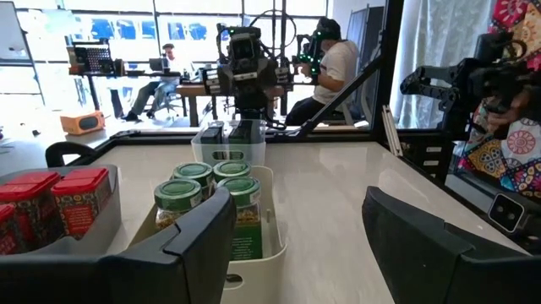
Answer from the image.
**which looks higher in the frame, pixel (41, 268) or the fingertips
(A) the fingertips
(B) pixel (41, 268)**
A

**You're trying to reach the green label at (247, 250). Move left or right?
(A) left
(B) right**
A

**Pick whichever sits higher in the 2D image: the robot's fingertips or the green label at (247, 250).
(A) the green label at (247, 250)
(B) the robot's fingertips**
B

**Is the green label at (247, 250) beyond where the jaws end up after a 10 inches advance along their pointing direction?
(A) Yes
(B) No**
B

